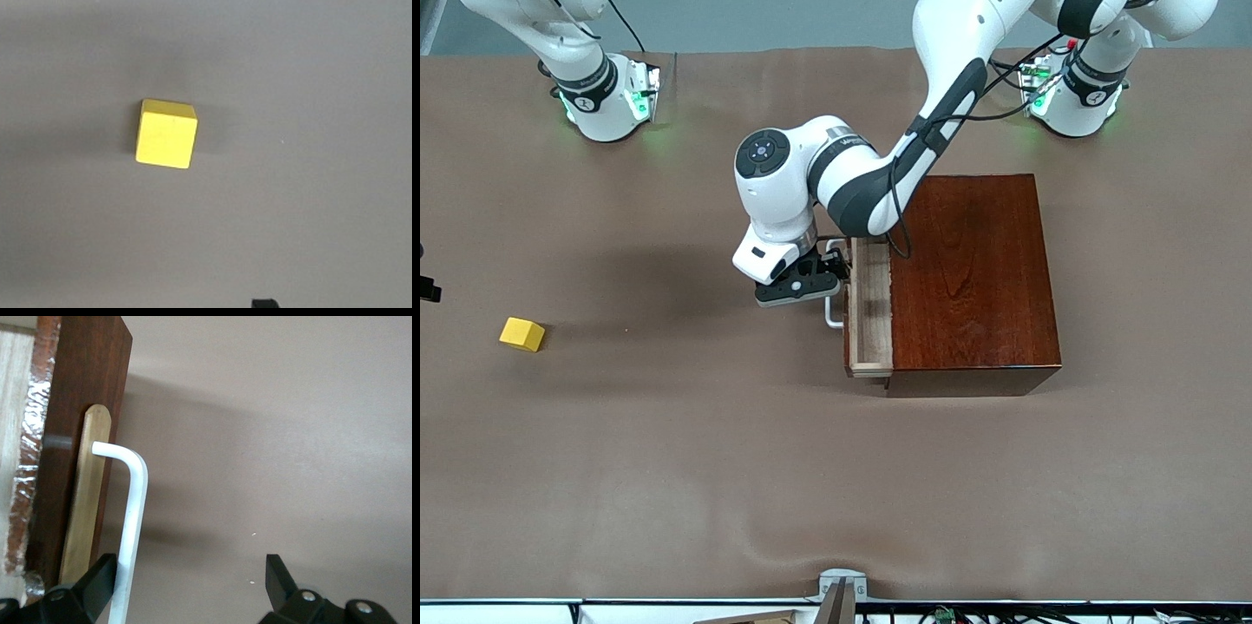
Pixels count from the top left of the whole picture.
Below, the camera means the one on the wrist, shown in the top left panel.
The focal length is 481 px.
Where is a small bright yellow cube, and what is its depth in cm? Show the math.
Pixel: (164, 135)
Opposite edges: (162, 166), (171, 102)
Span in pixels = √((171 - 162)² + (166 - 102)²) = 65 px
True span ≈ 6.2 cm
Depth = focal length × true span / span in pixels = 481 × 6.2 / 65 = 45.9 cm
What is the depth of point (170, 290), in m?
0.542
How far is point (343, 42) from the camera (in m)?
0.451
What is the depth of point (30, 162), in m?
0.494
